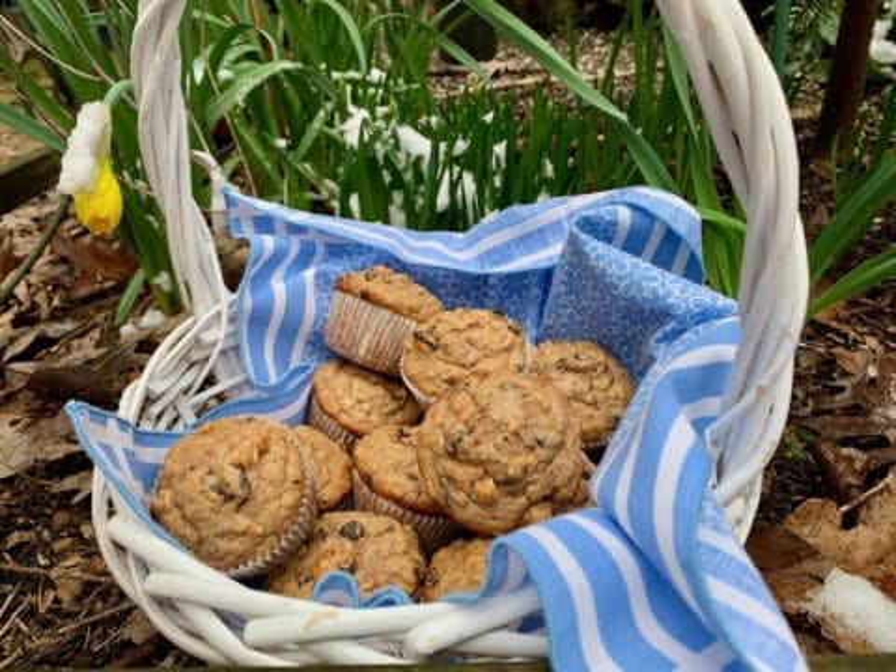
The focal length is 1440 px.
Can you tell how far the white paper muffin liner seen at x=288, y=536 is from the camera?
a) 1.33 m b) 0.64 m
b
